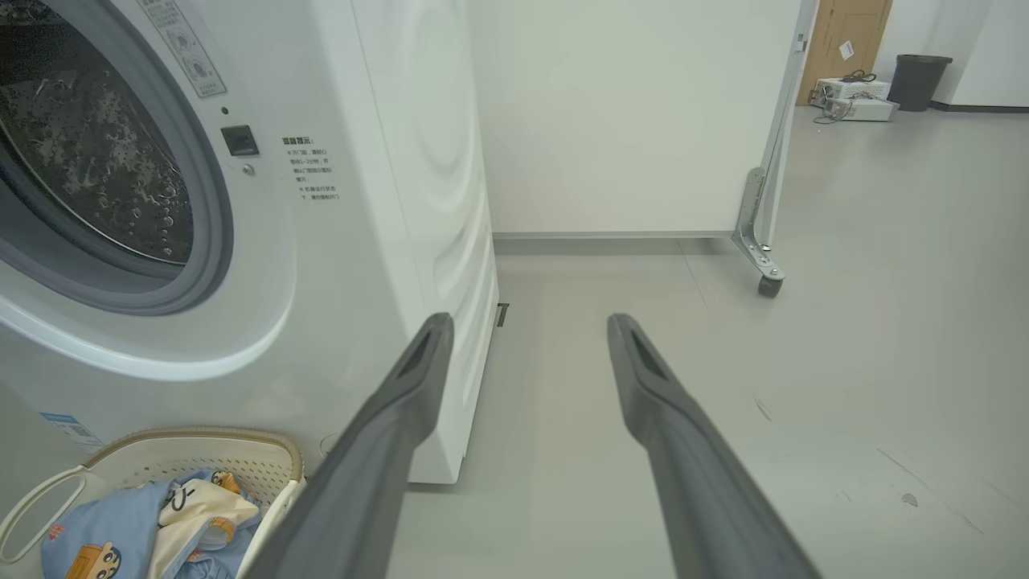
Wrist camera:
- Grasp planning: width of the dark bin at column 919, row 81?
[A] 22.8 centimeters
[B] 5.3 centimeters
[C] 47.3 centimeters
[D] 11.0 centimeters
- A
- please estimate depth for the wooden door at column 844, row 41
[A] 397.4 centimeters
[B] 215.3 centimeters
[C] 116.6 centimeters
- B
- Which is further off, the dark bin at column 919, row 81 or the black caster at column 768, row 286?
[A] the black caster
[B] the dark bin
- B
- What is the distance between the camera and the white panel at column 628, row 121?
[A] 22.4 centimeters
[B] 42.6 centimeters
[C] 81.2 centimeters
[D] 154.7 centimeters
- C
